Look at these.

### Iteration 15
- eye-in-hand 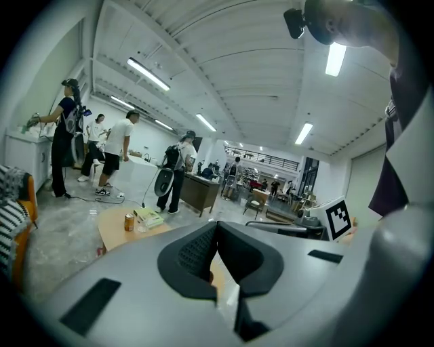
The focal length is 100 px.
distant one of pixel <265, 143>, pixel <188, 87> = pixel <265, 143>
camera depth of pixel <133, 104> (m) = 3.5
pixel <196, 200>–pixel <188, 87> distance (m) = 3.0
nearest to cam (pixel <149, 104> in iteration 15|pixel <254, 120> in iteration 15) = pixel <254, 120> in iteration 15
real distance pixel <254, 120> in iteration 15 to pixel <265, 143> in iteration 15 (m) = 1.3

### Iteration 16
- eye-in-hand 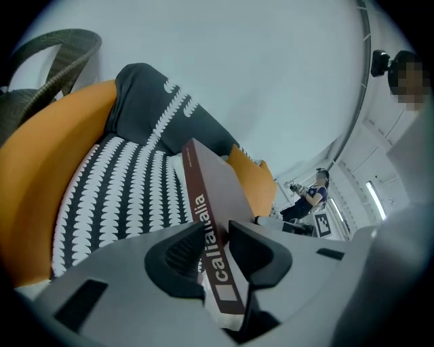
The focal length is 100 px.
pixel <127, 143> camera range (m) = 0.4
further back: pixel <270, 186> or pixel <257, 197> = pixel <270, 186>
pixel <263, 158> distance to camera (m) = 1.0
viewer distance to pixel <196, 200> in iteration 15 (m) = 2.1
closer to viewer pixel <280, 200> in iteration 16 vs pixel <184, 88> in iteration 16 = pixel <184, 88> in iteration 16
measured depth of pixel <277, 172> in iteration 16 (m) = 1.5
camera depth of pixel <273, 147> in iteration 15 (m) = 3.9
